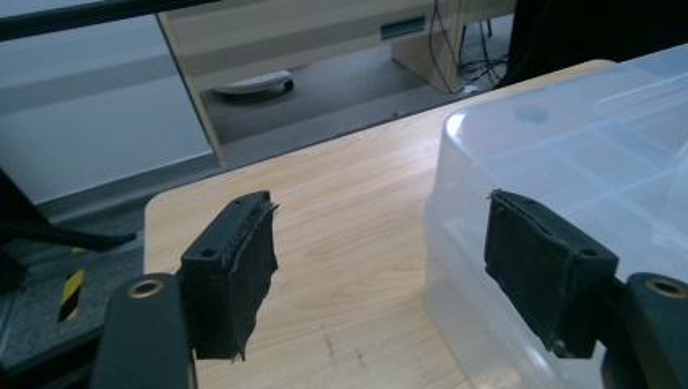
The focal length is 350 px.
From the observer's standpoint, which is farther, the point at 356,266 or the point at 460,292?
the point at 356,266

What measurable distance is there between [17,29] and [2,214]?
57.6 cm

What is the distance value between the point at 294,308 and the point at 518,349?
0.643ft

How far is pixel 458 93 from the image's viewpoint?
5.734 ft

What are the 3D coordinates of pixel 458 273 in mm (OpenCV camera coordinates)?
(70, 49, 216)

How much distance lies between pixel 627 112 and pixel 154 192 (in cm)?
150.0

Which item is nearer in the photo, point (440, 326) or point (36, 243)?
point (440, 326)

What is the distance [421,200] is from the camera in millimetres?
406

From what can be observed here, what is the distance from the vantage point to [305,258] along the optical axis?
358mm

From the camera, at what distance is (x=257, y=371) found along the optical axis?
280 millimetres

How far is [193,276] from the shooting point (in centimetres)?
6.9

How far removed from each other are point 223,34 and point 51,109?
603mm

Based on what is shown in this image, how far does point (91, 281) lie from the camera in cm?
108.9

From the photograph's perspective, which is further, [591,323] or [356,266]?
[356,266]

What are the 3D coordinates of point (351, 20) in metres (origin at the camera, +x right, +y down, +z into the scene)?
(0.025, -0.687, 1.384)

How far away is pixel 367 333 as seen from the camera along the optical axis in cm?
29.6

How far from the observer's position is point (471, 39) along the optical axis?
2057mm
